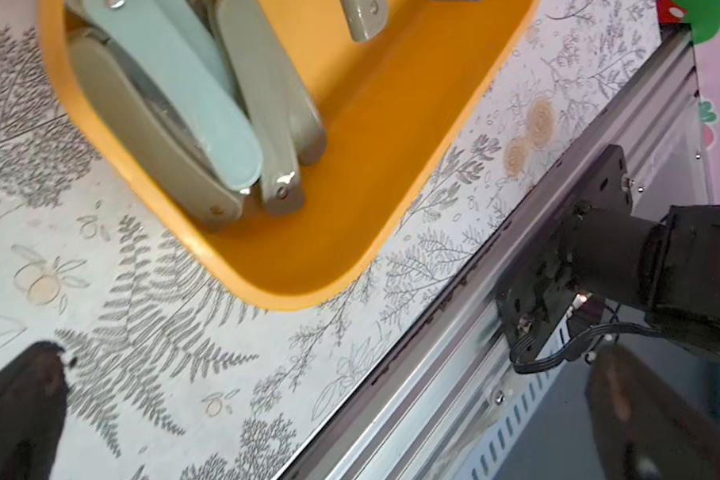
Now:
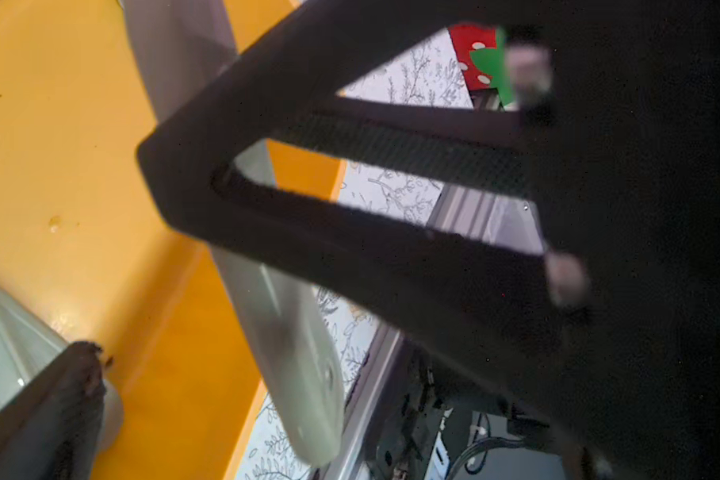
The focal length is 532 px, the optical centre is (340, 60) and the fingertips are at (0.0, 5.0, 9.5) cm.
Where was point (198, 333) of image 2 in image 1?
[385, 109]
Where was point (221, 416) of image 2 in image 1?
[395, 175]
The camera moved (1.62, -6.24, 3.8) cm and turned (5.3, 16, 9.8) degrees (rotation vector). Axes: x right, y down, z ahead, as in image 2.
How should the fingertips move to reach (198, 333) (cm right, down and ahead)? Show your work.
Same point in image 1: (385, 109)
Lens distortion: small, but non-square pixels can throw off triangulation
Depth ≈ 23.8 cm
Right of the camera ≈ -6.3 cm
Down from the camera ≈ 11.4 cm
Offset = (right, down, depth) - fingertips = (-6.3, 11.4, 23.8) - (0.0, 5.0, 9.5) = (-6.3, 6.4, 14.3) cm
Between the fingers? no
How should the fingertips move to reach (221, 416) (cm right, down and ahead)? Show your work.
Same point in image 1: (395, 175)
Lens distortion: small
Without the rotation = (395, 175) rotated by (-5.3, -16, -9.8) degrees = (269, 230)
Parallax in y = 230 - 416 = -186 px
Pixels from centre = 230 - 60 = 170 px
Depth = (focal length * move down - pixels from centre * move ahead) / parallax = (532 * (-6.24) - 170 * 3.8) / (-186) = (-3319.68 - 646) / (-186) = -3965.68 / (-186) = 21.3 cm
Right of the camera ≈ -4.7 cm
Down from the camera ≈ 13.3 cm
Offset = (right, down, depth) - fingertips = (-4.7, 13.3, 21.3) - (0.0, 5.0, 9.5) = (-4.7, 8.3, 11.8) cm
Between the fingers? no
